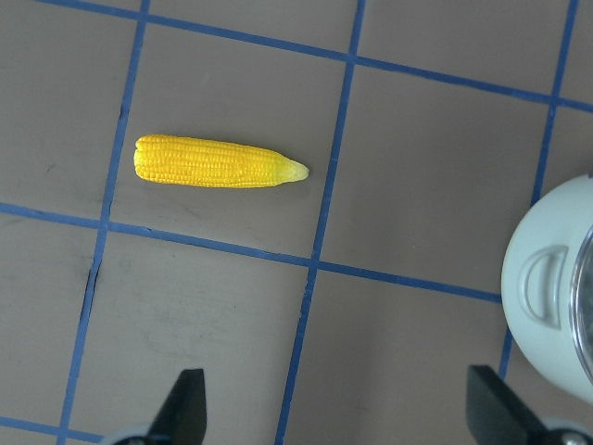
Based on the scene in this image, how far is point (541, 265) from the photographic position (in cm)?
38.8

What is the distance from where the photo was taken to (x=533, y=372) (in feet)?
1.624

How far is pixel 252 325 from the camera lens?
0.484 m

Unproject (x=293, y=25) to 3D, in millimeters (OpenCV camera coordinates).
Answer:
(-8, -222, 485)

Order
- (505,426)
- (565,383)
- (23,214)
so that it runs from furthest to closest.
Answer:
(23,214)
(565,383)
(505,426)

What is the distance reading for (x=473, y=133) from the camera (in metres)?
0.493

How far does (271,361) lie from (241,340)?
0.041 metres

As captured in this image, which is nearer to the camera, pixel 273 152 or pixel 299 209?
pixel 273 152

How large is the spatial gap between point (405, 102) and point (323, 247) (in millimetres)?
191

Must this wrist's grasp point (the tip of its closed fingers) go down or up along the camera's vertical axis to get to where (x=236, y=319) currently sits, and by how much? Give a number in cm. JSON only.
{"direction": "down", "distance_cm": 5.2}

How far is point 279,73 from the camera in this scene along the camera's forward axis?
0.485m

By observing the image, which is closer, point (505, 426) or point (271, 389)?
point (505, 426)

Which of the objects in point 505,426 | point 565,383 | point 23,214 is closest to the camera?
point 505,426

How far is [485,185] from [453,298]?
0.135 meters

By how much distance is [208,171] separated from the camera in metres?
0.439

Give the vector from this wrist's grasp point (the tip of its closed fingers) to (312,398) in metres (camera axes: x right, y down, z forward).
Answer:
(0.002, 0.142, 0.326)

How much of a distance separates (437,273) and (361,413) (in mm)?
182

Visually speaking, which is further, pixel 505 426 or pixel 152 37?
pixel 152 37

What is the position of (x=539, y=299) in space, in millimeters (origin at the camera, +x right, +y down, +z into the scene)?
(217, 71, 388)

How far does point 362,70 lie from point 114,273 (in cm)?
36.1

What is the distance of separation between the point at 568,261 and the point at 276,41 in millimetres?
369

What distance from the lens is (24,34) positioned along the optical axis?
47.3 centimetres

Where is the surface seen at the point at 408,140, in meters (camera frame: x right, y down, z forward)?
(0.123, -0.093, 0.490)

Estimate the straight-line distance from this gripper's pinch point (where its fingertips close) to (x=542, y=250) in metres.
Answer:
0.303

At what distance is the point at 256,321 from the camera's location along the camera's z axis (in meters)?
0.484

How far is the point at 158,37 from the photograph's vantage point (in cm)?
47.9

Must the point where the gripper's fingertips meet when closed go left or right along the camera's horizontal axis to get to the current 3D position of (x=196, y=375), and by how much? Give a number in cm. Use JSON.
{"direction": "left", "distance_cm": 4.6}
